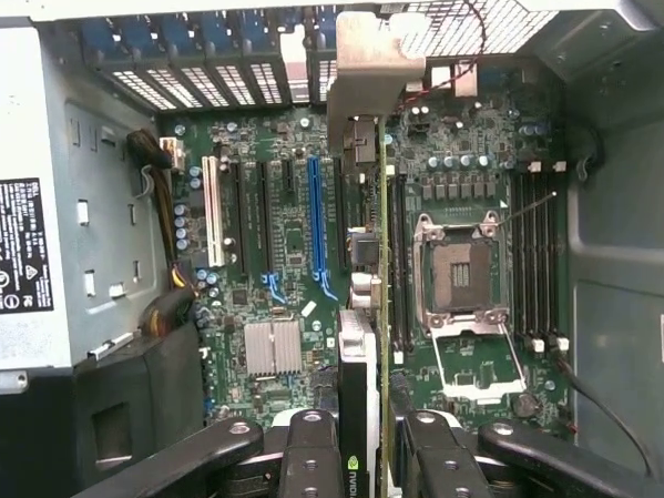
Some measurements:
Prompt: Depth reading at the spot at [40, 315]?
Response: 211 mm

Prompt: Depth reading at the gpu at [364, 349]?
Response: 131 mm

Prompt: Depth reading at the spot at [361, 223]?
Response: 355 mm

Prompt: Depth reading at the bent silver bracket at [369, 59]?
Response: 111 mm

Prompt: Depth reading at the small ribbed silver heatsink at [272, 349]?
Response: 356 mm

